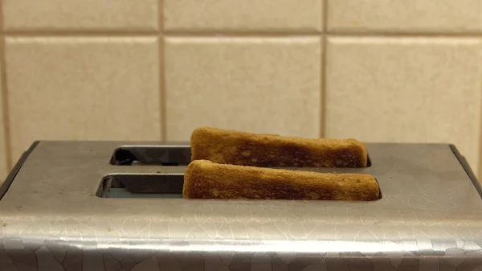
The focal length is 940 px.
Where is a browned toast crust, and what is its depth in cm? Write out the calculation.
Location: (274, 184)
Opposite edges: (184, 179), (378, 189)
Size in the image = sqrt((378 - 184)^2 + (189 - 179)^2) = 194 px
Real size ≈ 9.8 cm
Depth = focal length * real size / size in the image = 940 * 9.8 / 194 = 47.5 cm
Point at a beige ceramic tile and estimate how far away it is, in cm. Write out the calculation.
Location: (243, 84)
Opposite edges: (165, 83), (320, 88)
Size in the image = sqrt((320 - 165)^2 + (88 - 83)^2) = 155 px
Real size ≈ 10.2 cm
Depth = focal length * real size / size in the image = 940 * 10.2 / 155 = 61.9 cm
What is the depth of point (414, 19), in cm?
60.2
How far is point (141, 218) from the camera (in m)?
0.446
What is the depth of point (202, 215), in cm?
44.8
